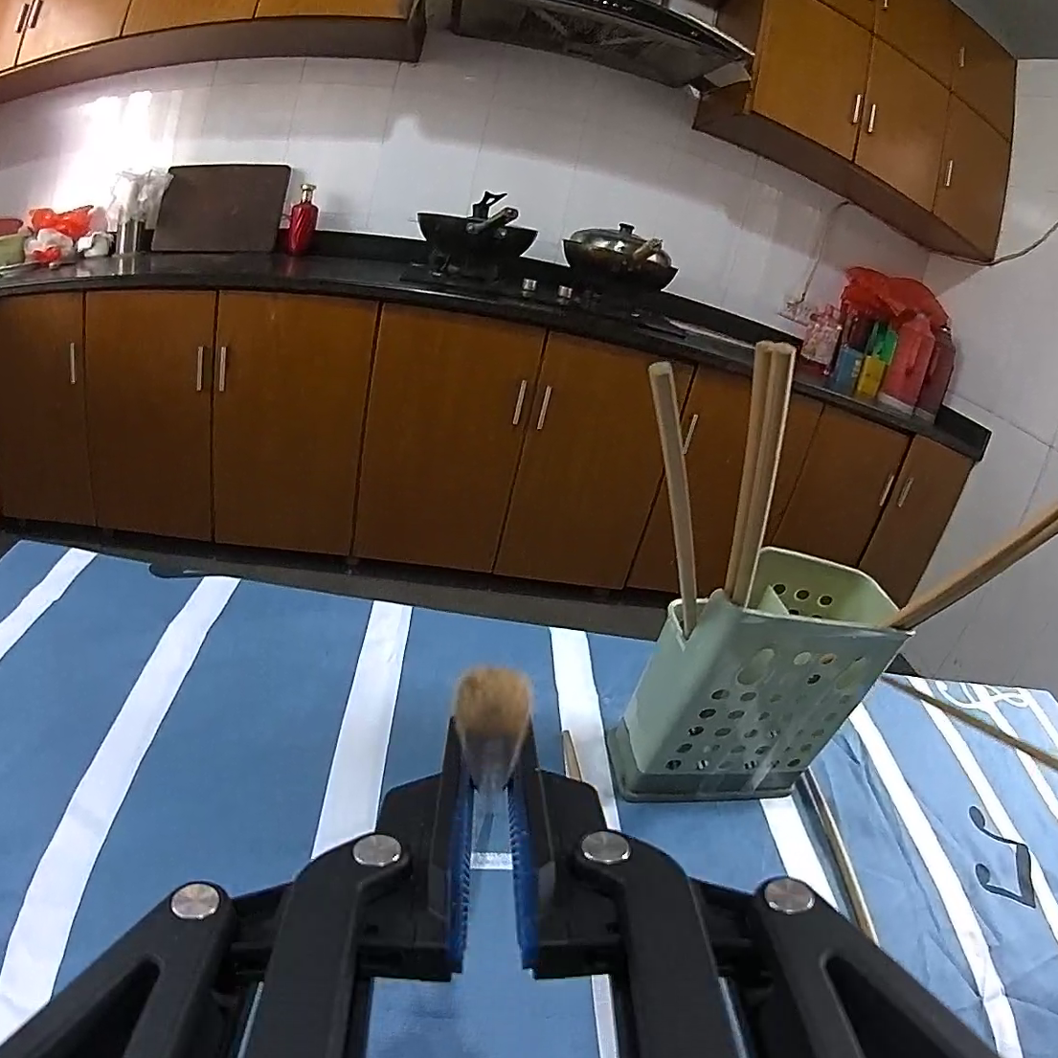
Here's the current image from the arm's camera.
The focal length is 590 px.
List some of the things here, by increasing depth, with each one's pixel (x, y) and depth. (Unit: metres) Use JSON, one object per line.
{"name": "green plastic utensil holder", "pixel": [739, 708], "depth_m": 0.285}
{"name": "red plastic bag", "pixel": [76, 223], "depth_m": 1.286}
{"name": "black wok", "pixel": [461, 238], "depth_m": 1.290}
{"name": "dark cutting board", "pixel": [213, 208], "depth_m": 1.391}
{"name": "black wok", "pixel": [598, 270], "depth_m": 1.391}
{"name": "red bottle", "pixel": [301, 232], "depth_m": 1.467}
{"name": "red bottle", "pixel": [901, 388], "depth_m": 1.559}
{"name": "red bottle", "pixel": [934, 389], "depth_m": 1.578}
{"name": "red plastic bag", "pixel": [868, 291], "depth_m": 1.587}

